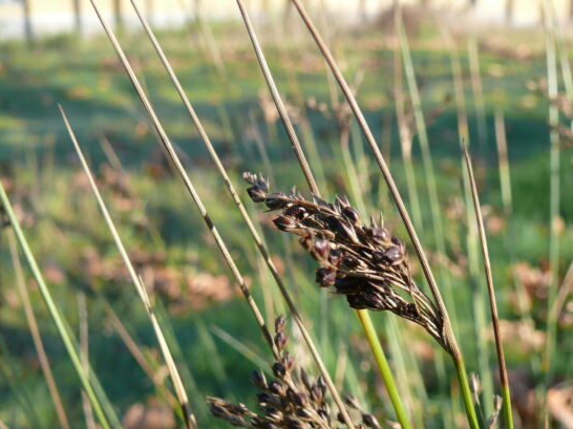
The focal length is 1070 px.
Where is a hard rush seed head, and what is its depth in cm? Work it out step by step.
Location: (353, 255)
Endpoints: (250, 175), (447, 341)
Apparent span = sqrt((447 - 250)^2 + (341 - 175)^2) = 258 px
Real span ≈ 5.8 cm
Depth = focal length * real span / apparent span = 1070 * 5.8 / 258 = 24.1 cm
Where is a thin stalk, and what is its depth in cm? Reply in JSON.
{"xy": [418, 248], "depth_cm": 24.3}
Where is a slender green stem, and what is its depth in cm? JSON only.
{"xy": [501, 357], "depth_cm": 25.9}
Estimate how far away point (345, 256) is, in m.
0.24
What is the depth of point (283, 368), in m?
0.26
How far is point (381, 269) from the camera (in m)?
0.24
